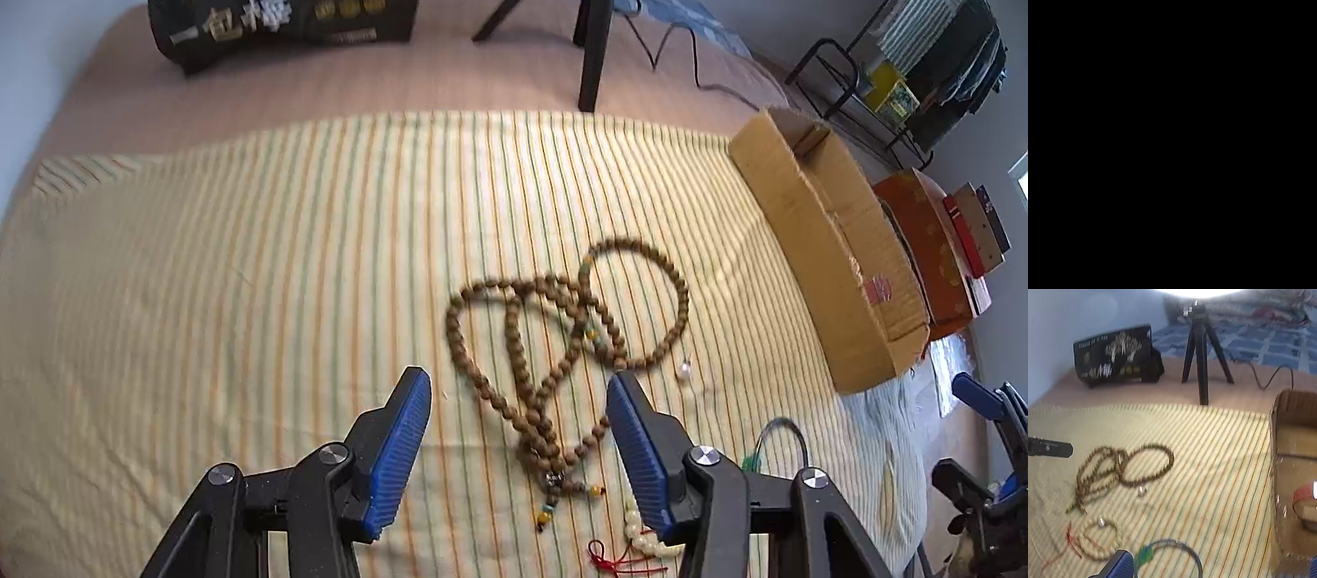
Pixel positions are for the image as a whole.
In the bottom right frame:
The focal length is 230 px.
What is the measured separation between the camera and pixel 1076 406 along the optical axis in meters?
0.534

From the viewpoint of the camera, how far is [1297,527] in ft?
0.652

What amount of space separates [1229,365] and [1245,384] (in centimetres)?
12.3

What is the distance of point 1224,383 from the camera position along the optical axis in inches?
19.52

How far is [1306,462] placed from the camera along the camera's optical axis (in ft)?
0.877

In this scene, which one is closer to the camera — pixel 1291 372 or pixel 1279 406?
pixel 1279 406

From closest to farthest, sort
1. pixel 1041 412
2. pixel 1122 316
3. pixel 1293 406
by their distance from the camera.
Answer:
1. pixel 1293 406
2. pixel 1041 412
3. pixel 1122 316

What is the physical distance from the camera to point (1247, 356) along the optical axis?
65.5 centimetres

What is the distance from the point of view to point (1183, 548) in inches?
8.46

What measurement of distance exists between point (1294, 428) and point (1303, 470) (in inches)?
3.45

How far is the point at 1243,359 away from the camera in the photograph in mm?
637

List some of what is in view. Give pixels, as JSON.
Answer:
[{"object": "blue bangle", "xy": [1168, 573]}]

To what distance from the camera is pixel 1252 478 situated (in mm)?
270

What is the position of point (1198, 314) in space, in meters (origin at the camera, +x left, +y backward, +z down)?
(-0.035, -0.382, -0.225)

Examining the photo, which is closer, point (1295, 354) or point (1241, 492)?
point (1241, 492)

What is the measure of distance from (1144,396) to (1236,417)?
0.214m

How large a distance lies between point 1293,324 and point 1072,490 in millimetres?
1137

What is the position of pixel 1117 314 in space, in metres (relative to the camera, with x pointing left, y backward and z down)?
(0.260, -0.887, -0.533)
